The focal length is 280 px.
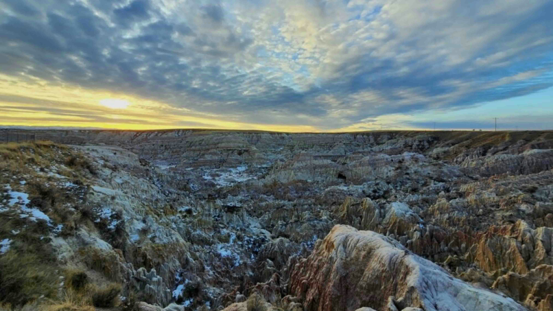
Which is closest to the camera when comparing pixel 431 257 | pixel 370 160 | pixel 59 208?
pixel 59 208

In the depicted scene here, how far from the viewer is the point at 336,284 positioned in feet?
33.9

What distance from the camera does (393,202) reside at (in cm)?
2434

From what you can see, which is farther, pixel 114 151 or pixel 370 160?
pixel 370 160

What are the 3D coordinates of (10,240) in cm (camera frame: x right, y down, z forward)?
(-822, 262, 863)

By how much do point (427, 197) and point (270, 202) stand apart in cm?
1687

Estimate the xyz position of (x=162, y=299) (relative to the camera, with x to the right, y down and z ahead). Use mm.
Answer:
(-4924, 6216, 12031)

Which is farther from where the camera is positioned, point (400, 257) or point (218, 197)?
point (218, 197)

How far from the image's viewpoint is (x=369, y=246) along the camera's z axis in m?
10.2

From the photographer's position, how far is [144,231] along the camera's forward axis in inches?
583

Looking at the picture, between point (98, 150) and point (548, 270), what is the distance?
4470 cm

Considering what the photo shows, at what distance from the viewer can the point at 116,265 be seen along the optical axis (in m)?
10.7

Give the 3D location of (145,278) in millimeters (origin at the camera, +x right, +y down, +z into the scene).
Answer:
(-5502, 5153, 11727)

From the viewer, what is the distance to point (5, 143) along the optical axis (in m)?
18.8

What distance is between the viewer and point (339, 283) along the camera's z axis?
10.3 m

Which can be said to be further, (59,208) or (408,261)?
(59,208)

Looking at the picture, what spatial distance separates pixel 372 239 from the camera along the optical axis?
409 inches

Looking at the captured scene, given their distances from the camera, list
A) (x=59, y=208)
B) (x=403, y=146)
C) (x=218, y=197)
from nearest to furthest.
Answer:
1. (x=59, y=208)
2. (x=218, y=197)
3. (x=403, y=146)

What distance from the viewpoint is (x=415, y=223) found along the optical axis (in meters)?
20.5

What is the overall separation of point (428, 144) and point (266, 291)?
2942 inches

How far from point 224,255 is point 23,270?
1227 centimetres

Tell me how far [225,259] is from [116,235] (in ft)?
24.0

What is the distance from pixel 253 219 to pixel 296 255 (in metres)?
11.6
